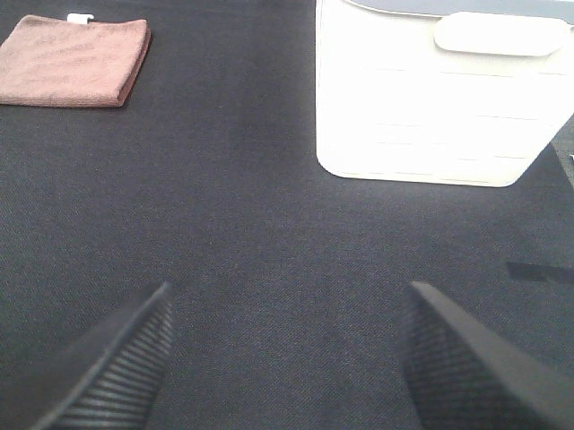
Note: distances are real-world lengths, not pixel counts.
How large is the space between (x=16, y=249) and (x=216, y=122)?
0.778 feet

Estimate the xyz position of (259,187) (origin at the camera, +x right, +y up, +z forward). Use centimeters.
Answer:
(-2.8, 1.2, 45.8)

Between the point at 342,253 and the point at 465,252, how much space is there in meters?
0.117

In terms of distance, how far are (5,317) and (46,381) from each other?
0.340 meters

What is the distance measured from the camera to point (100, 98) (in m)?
0.514

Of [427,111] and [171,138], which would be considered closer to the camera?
[427,111]

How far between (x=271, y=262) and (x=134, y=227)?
0.131 meters

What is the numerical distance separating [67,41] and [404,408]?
1.878 feet

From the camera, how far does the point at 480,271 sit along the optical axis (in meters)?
0.410

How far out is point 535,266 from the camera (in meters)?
0.417

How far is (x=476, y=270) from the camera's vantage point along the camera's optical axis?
411 millimetres

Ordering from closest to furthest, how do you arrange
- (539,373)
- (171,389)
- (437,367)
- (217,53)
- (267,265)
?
(539,373), (437,367), (171,389), (267,265), (217,53)

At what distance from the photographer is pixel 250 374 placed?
340 mm

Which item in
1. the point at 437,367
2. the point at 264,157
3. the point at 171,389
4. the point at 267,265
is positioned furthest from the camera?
the point at 264,157

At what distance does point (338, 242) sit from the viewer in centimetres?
42.1

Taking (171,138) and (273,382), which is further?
(171,138)

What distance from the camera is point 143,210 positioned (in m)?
0.431

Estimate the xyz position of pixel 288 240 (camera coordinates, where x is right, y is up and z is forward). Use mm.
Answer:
(1, -38, 419)

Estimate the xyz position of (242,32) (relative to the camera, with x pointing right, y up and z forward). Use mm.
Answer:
(-63, 237, 638)

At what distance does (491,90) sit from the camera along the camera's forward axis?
350mm

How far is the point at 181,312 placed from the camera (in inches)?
14.50

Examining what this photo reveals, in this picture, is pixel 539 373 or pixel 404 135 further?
pixel 404 135

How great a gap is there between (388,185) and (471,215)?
0.281ft
